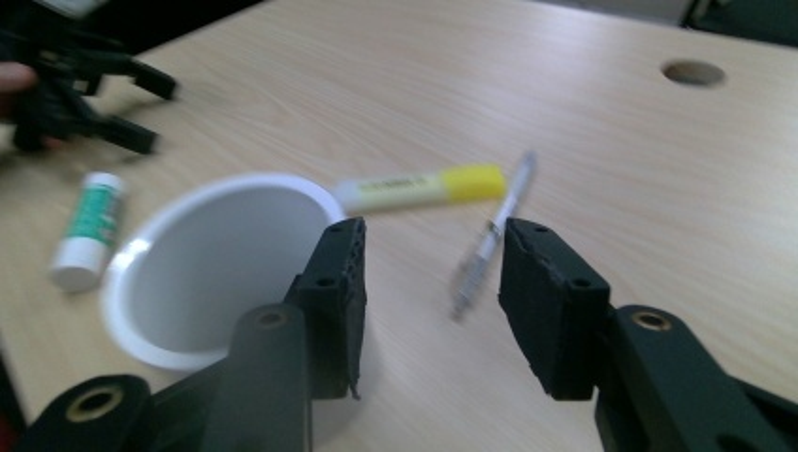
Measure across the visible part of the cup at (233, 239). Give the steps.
Real span ≈ 9.8 cm
Edge pixels: (124, 349), (297, 176)
Apparent span = √((297 − 124)² + (349 − 176)²) = 245 px
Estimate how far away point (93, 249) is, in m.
0.267
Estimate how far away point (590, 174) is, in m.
0.283
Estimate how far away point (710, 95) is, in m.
0.331
